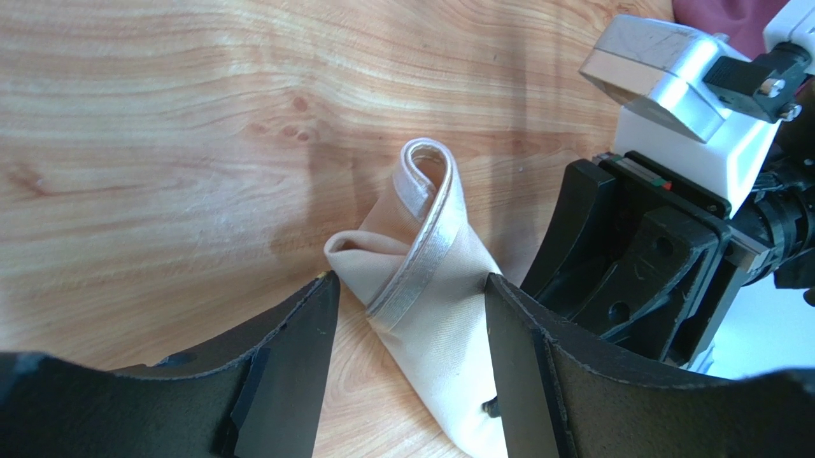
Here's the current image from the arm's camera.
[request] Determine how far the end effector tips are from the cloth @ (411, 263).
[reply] 0.7 inches
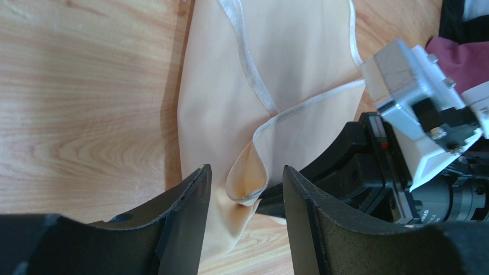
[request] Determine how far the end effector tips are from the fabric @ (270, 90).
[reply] 4.5 inches
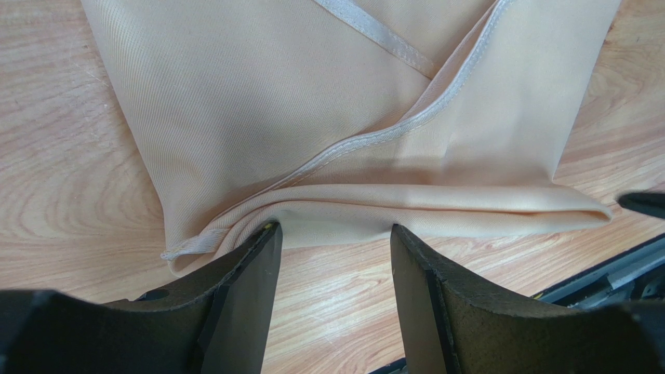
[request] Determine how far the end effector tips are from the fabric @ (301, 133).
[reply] 1.8 inches
